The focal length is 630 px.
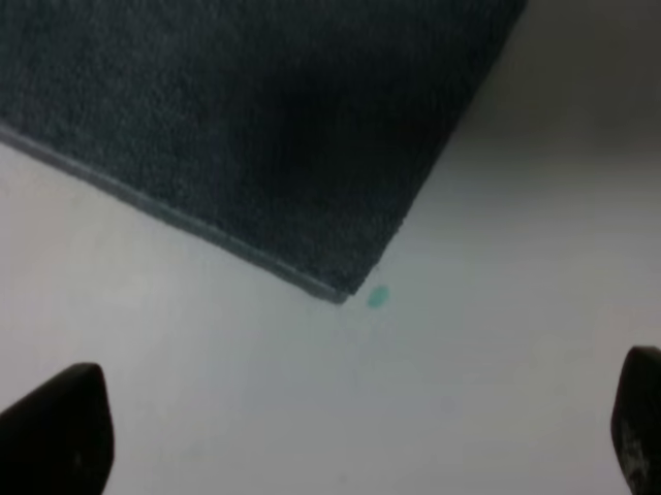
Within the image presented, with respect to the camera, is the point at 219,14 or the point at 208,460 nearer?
the point at 219,14

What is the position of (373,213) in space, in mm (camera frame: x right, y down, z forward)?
(15, -10, 213)

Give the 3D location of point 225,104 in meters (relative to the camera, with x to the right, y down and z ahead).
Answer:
(-0.033, -0.044, 0.200)

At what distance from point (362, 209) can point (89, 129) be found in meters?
0.091

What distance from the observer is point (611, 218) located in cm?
21.8

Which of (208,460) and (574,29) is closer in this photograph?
(574,29)

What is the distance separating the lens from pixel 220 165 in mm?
205

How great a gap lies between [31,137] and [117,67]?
0.114ft

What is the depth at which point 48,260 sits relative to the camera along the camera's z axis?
8.53 inches

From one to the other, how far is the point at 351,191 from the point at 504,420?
106 millimetres

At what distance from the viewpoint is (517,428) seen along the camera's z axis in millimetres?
239

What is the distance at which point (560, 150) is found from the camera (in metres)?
0.212

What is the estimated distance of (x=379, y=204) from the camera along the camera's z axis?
21.2 cm

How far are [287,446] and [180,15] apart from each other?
15.5 centimetres

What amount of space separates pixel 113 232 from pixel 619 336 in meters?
0.183

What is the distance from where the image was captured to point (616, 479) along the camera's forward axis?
246 mm

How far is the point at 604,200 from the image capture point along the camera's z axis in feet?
0.711

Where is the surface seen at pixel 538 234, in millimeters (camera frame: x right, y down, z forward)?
(73, -3, 219)

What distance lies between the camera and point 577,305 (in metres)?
0.227

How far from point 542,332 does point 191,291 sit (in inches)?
5.00
